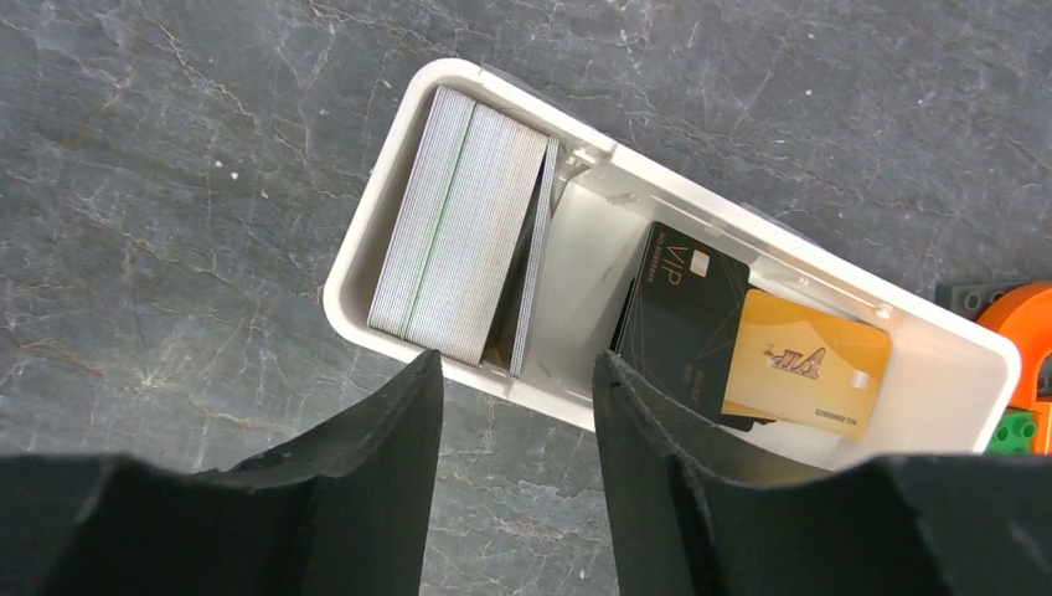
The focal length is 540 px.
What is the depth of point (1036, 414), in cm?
27.4
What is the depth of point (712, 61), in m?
0.248
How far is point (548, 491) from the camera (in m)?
0.261
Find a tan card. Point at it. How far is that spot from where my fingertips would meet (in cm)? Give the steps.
Where the fingertips would meet: pixel (517, 360), depth ≈ 15.0 cm
Tan card: pixel (809, 363), depth ≈ 26.0 cm
Forward = object depth − fingertip depth = 26.0 − 15.0 = 11.0 cm
Right of the fingertips ≈ 14.1 cm
Down from the fingertips ≈ 1.4 cm
Total distance = √(forward² + right² + down²) = √(11.0² + 14.1² + 1.4²) = 17.9 cm
